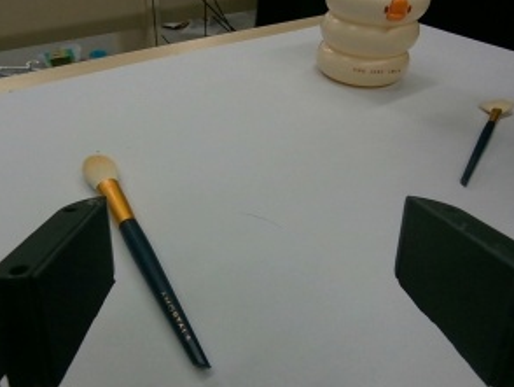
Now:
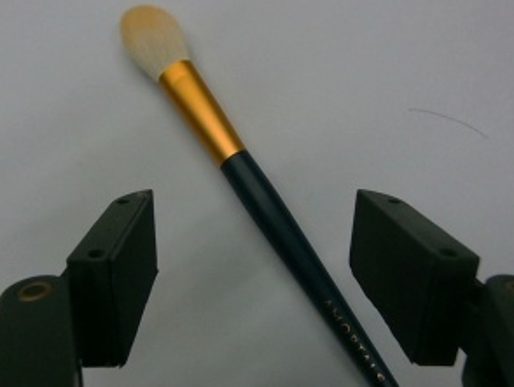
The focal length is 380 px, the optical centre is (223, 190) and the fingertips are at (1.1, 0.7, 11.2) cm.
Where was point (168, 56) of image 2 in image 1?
[105, 176]
